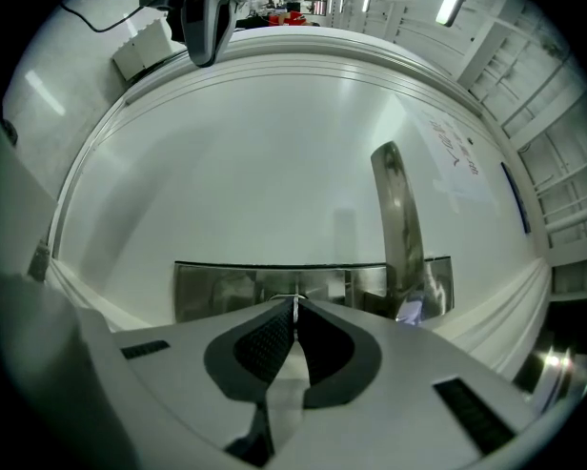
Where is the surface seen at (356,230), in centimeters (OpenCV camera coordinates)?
(7.0, -0.5, 15.1)

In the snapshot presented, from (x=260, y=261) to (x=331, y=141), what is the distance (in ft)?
0.61

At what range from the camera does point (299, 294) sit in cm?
13.2

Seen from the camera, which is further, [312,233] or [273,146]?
[273,146]

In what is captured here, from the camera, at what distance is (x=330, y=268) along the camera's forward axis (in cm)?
14.1

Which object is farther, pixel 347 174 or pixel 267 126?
pixel 267 126

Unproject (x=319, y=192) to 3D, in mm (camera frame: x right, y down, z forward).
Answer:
(30, -50, 161)

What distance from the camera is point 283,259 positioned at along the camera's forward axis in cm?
14.5

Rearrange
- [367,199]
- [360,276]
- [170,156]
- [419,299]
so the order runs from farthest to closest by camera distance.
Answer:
[170,156] → [367,199] → [360,276] → [419,299]

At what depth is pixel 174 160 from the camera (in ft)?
0.59

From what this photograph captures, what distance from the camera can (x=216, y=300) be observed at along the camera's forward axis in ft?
0.43

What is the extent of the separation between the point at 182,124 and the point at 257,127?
0.18 meters

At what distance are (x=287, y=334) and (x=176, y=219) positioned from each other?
0.18 m

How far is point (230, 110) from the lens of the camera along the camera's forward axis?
0.20 meters

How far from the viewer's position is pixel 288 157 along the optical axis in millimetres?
173

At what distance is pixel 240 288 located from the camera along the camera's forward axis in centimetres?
13.4

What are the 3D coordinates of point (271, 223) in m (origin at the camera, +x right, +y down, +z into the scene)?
(-0.024, -0.012, 0.154)

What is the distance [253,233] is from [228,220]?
3.5cm

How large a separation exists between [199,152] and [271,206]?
0.15 metres

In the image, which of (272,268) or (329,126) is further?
(329,126)

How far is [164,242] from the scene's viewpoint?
0.15 metres

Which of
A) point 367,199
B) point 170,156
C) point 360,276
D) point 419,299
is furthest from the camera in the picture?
point 170,156

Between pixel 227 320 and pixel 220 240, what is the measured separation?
9.9 centimetres
